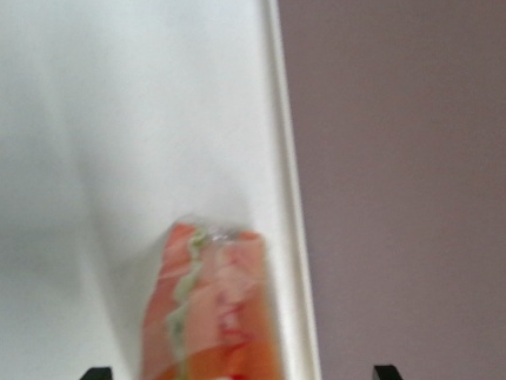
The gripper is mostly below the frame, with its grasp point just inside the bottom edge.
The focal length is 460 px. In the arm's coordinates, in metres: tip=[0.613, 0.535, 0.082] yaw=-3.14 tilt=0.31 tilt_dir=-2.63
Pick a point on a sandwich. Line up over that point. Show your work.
Sandwich: pixel (212, 346)
Spot straight below the gripper: (231, 348)
Error right in the picture ≈ -0.008 m
Error up in the picture ≈ 0.001 m
Picture right, in the arm's axes = (cos(yaw), sin(yaw)) = (cos(-3.14), sin(-3.14)) = (-1.000, -0.002)
Picture up, in the arm's axes = (-sin(yaw), cos(yaw)) = (0.002, -1.000)
Move = error right × picture right + error up × picture up = -0.008 × (-1.000, -0.002) + 0.001 × (0.002, -1.000) = (0.008, -0.001) m
New position = tip + move = (0.613, 0.535) + (0.008, -0.001) = (0.621, 0.534) m
Distance to move = √(0.008² + (-0.001)²) = 0.008 m
Lined up before moving (within 0.02 m)? 0.008 < 0.02, so yes
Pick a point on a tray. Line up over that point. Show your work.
Tray: pixel (35, 167)
Spot straight below the gripper: (231, 348)
Error right in the picture ≈ -0.084 m
Error up in the picture ≈ 0.080 m
Picture right, in the arm's axes = (cos(yaw), sin(yaw)) = (cos(-3.14), sin(-3.14)) = (-1.000, -0.002)
Picture up, in the arm's axes = (-sin(yaw), cos(yaw)) = (0.002, -1.000)
Move = error right × picture right + error up × picture up = -0.084 × (-1.000, -0.002) + 0.080 × (0.002, -1.000) = (0.084, -0.080) m
New position = tip + move = (0.613, 0.535) + (0.084, -0.080) = (0.697, 0.455) m
Distance to move = √(0.084² + (-0.080)²) = 0.116 m
Lined up before moving (within 0.02 m)? 0.116 ≥ 0.02, so no
